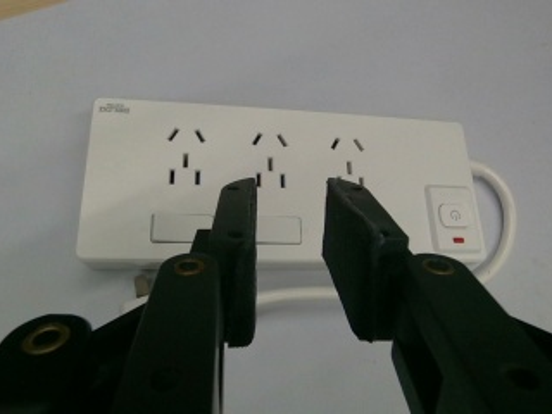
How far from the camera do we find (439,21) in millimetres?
284

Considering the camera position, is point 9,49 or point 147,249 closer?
point 147,249

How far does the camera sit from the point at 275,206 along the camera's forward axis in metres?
0.19

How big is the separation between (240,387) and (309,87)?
18.4 centimetres

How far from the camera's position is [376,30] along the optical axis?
27.0cm

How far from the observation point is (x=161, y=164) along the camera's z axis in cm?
18.7

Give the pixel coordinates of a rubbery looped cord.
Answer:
(509,214)

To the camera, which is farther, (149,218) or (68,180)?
(68,180)

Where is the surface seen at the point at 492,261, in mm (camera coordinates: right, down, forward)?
(131, 33, 229)

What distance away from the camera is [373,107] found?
250mm

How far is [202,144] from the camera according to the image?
19.5 cm

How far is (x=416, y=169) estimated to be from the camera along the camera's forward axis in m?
0.21

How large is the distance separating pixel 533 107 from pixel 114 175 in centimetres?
29.0

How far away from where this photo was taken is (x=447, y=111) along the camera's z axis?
26.1 centimetres

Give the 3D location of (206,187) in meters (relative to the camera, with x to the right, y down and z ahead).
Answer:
(-0.035, -0.010, 0.188)

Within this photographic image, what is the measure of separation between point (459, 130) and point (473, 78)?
73mm

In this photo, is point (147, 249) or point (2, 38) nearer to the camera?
point (147, 249)
